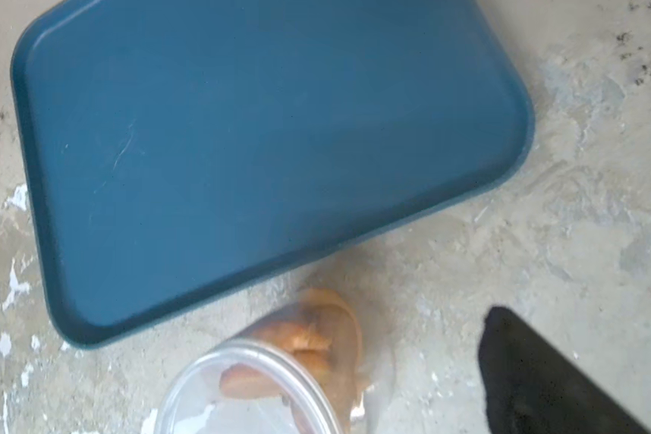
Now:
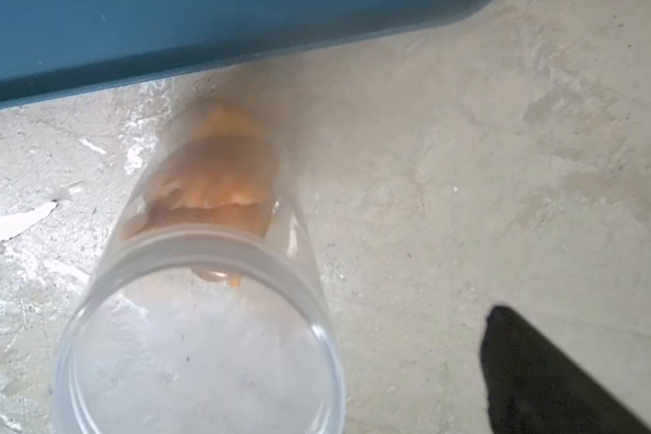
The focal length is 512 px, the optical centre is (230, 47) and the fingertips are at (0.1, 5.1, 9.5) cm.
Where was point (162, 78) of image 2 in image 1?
[279, 277]
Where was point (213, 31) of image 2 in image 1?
[303, 231]
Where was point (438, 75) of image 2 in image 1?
[514, 238]
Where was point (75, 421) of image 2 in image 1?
out of view
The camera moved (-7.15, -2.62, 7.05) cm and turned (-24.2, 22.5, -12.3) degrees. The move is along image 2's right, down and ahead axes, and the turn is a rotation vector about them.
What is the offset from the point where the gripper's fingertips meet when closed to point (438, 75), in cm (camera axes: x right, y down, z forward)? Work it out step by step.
In image 1: (514, 238)
Lens distortion: small
Corrected for the turn = (514, 238) rotated by (24.2, -22.5, 12.3) degrees = (260, 31)
Disparity in x = 260 − 438 = -178 px
Pixels from centre = 260 − 230 = 30 px
Depth = (focal length × move right − pixels from centre × move ahead) / disparity = (512 × (-7.15) − 30 × 7.05) / (-178) = (-3660.8 − 211.5) / (-178) = -3872.3 / (-178) = 21.8 cm
Right of the camera = (x − centre x) × depth / focal length = (438 − 230) × 21.8 / 512 = 8.9 cm
Down from the camera = (y − centre y) × depth / focal length = (75 − 47) × 21.8 / 512 = 1.2 cm
Offset = (right, down, depth) − fingertips = (8.9, 1.2, 21.8) − (0.1, 5.1, 9.5) = (8.8, -3.9, 12.3) cm
Is that point where the fingertips would close? no
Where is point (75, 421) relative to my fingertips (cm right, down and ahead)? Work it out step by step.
In image 1: out of view, so can't triangulate
Estimated depth ≈ 11.6 cm
Right of the camera ≈ -3.5 cm
Down from the camera ≈ 7.9 cm
Offset = (right, down, depth) − fingertips = (-3.5, 7.9, 11.6) − (0.1, 5.1, 9.5) = (-3.6, 2.8, 2.1) cm
Is that point where the fingertips would close? no
